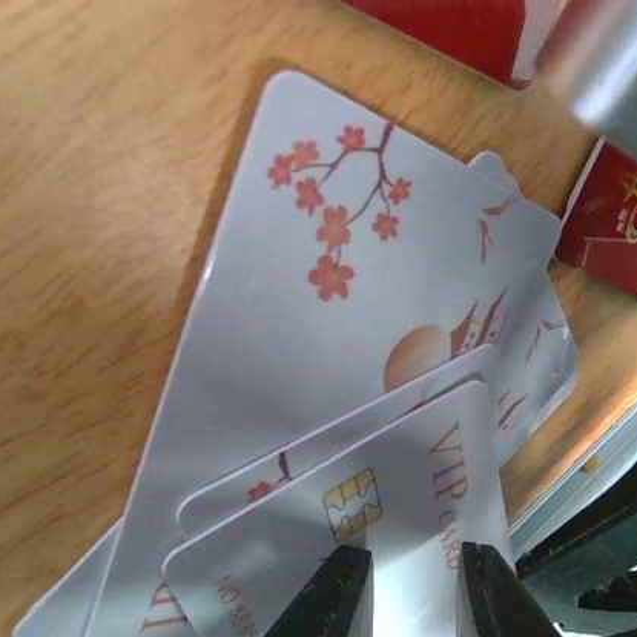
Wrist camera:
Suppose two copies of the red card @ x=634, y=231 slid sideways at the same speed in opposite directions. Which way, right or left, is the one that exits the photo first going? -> Right
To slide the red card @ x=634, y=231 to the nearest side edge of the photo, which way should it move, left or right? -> Right
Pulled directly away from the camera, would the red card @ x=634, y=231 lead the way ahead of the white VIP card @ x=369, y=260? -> Yes
